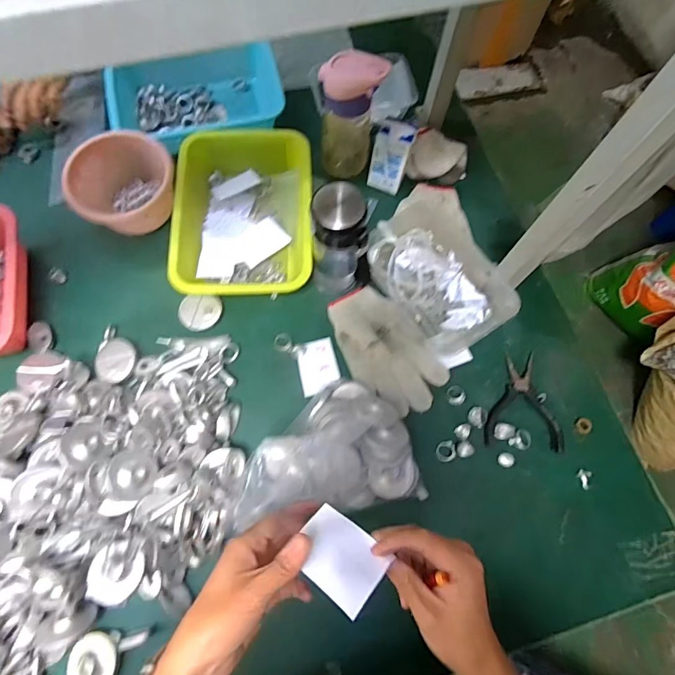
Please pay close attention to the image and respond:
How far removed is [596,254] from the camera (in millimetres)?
1501

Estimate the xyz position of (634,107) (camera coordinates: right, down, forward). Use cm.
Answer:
(24.4, -18.9, 33.9)

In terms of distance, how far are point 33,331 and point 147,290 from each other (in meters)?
0.164

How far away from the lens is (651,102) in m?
0.325

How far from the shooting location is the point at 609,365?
4.556 feet

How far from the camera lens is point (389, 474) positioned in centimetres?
51.5

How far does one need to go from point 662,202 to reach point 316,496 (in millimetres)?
1850

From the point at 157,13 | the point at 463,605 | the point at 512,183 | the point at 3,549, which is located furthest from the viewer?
the point at 512,183

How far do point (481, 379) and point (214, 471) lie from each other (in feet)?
1.285

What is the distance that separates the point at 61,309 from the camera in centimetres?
61.0

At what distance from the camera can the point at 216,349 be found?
0.588 metres

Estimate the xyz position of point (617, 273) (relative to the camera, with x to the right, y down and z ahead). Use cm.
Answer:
(96.4, -22.1, 141.9)

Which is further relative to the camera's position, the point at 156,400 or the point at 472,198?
the point at 472,198

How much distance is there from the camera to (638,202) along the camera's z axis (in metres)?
0.416

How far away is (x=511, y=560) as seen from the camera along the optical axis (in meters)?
0.571

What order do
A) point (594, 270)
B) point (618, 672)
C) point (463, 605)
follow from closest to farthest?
point (463, 605) → point (618, 672) → point (594, 270)

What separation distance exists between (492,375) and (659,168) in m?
0.316

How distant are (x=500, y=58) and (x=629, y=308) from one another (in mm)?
1276

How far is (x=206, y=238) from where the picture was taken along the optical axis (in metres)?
0.626

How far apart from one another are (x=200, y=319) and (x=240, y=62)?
0.480 metres

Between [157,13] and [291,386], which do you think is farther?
[291,386]

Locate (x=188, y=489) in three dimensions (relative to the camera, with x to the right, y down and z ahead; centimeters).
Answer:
(-17.4, 17.8, 48.1)
